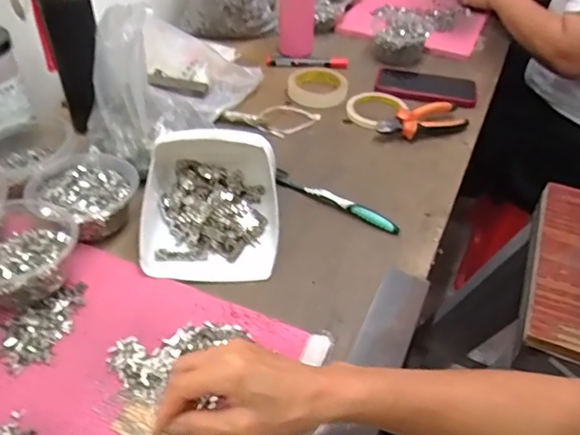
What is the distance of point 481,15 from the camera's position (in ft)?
3.634

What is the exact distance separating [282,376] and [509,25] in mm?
981

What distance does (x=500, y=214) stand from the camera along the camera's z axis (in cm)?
139.9

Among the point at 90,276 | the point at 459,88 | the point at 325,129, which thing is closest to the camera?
the point at 90,276

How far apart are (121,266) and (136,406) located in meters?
0.166

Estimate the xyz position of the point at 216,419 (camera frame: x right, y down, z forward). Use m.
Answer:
(-0.051, 0.142, 0.364)

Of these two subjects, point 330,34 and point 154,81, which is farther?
point 330,34

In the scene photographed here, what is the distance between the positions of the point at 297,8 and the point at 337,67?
0.134m

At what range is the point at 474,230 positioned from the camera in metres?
1.435

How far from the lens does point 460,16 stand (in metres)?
1.096

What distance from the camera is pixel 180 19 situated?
39.26 inches

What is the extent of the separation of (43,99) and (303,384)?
0.612 m

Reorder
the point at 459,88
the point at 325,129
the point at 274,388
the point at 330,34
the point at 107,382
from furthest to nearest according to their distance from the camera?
the point at 330,34, the point at 459,88, the point at 325,129, the point at 107,382, the point at 274,388

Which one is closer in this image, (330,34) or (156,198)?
(156,198)

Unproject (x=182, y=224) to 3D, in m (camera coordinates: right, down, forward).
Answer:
(-0.123, 0.009, 0.594)

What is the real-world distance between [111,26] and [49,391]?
0.399 meters

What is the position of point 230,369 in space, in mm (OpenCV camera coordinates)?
(-41, 105, 358)

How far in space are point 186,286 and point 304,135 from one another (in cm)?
31.4

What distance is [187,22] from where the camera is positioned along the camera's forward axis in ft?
3.245

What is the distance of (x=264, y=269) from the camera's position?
0.570 meters

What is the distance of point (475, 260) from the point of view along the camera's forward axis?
147.0 centimetres

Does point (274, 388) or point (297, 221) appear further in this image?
point (297, 221)

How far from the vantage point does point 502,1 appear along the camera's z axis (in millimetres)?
1055
